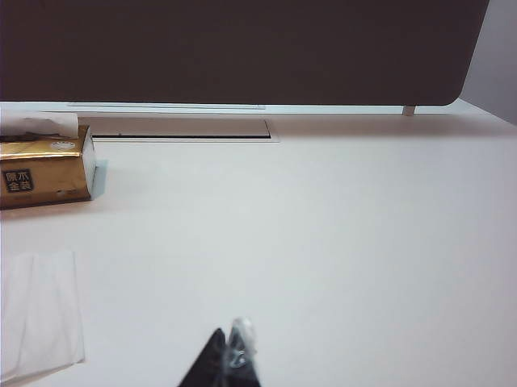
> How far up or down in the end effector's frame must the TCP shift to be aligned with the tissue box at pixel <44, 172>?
110 millimetres down.
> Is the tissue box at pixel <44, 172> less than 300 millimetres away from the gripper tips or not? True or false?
False.
